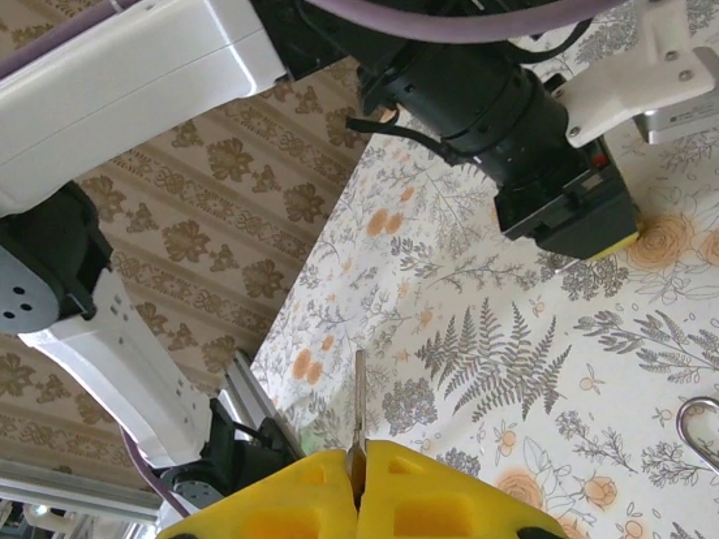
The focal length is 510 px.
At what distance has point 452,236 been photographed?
51.0 centimetres

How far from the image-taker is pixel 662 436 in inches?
11.04

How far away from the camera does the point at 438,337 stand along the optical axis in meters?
0.462

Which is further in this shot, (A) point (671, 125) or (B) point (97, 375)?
(B) point (97, 375)

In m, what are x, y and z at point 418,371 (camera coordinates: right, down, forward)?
(0.054, 0.093, 0.463)

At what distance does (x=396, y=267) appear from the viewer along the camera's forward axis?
56.7 cm

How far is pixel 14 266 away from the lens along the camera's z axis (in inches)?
10.92

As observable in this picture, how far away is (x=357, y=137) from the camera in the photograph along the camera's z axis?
33.61 inches

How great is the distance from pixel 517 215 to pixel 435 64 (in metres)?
0.099

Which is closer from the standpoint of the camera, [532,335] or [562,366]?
[562,366]

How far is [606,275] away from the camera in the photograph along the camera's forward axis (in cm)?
35.3

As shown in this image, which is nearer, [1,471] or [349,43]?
[349,43]

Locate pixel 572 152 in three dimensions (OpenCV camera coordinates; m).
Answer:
(0.119, -0.065, 0.287)

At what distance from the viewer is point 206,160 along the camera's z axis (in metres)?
0.759

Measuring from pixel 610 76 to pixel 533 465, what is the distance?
24.2 cm

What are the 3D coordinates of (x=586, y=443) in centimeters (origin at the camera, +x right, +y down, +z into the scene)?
(14.0, 10.7, 31.2)

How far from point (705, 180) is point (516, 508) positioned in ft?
1.108

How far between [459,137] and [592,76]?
0.086 m

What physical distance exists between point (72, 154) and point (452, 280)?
1.086 feet

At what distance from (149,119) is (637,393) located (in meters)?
0.312

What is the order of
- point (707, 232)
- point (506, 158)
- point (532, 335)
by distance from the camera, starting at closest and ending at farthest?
point (506, 158) < point (707, 232) < point (532, 335)

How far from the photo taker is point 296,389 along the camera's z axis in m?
0.627

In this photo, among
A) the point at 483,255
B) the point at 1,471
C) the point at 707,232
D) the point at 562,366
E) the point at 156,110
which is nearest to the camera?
the point at 156,110
